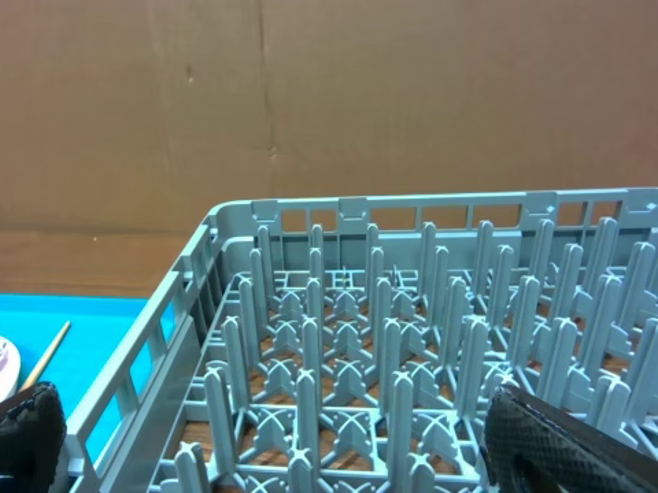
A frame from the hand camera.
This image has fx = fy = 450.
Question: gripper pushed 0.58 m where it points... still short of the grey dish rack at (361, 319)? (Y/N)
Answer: N

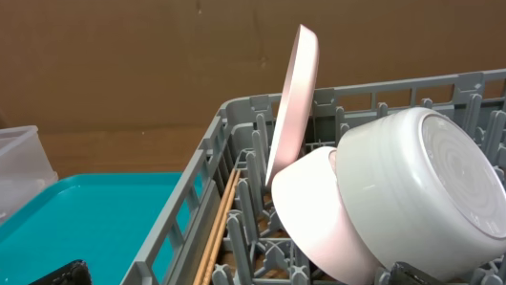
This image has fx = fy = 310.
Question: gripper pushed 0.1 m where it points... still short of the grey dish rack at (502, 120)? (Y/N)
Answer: Y

